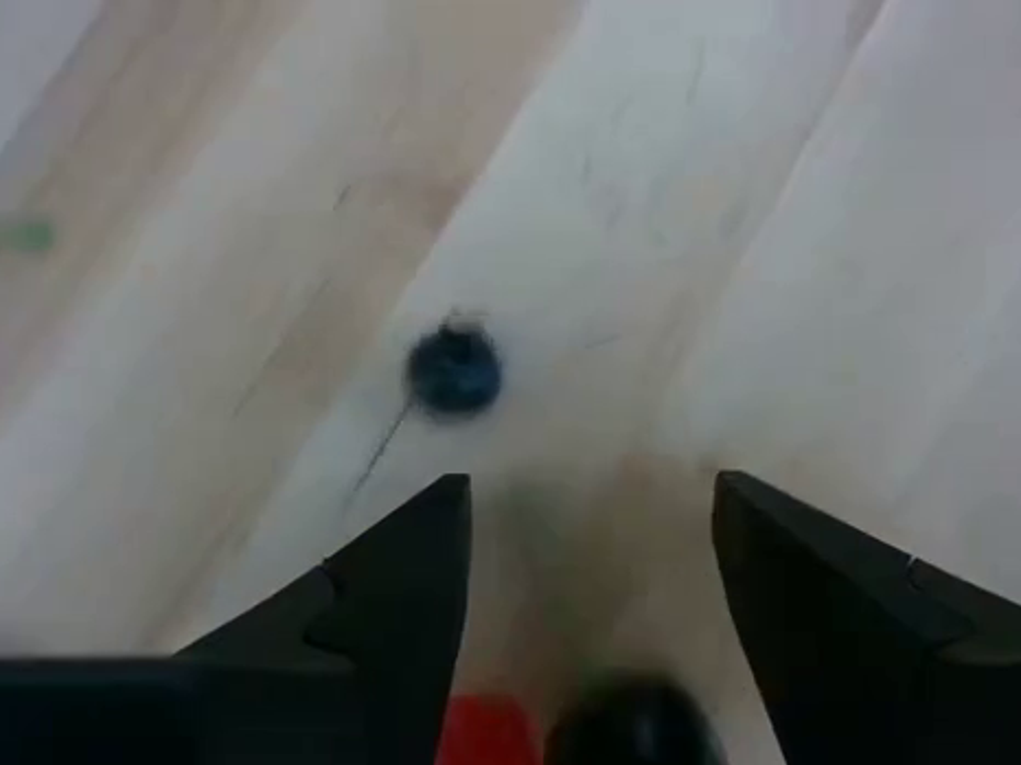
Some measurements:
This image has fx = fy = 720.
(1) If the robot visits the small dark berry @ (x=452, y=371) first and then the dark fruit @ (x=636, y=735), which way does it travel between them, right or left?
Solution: Right
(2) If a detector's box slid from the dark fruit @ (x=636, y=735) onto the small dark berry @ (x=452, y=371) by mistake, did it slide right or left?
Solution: Left
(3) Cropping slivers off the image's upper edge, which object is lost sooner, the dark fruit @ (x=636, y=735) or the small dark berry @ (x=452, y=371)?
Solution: The small dark berry
